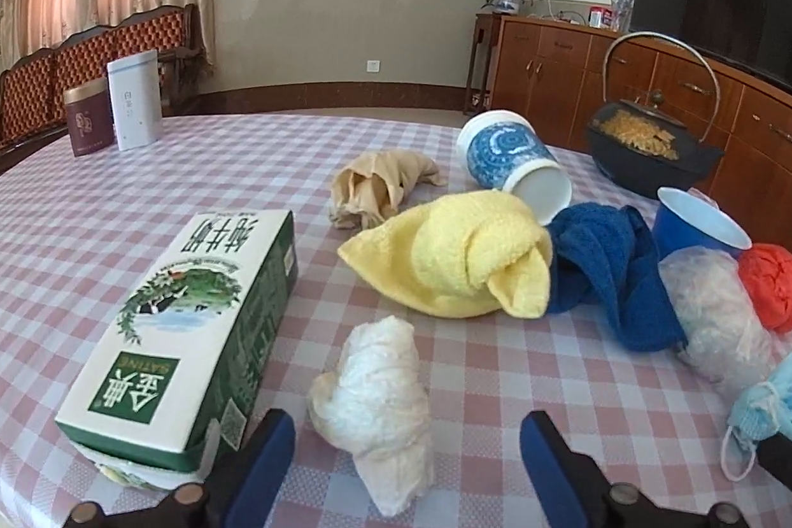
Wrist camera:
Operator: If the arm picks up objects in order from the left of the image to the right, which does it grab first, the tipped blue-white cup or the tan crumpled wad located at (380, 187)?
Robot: The tan crumpled wad.
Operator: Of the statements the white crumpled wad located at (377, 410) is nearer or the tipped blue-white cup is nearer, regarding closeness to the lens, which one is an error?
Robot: The tipped blue-white cup is nearer.
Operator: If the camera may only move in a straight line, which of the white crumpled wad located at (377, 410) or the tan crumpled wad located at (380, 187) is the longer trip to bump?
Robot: The tan crumpled wad.
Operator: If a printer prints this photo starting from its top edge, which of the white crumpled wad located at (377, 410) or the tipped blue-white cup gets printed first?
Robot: The tipped blue-white cup.
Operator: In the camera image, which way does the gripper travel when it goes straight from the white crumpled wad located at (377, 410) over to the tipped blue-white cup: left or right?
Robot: Right.
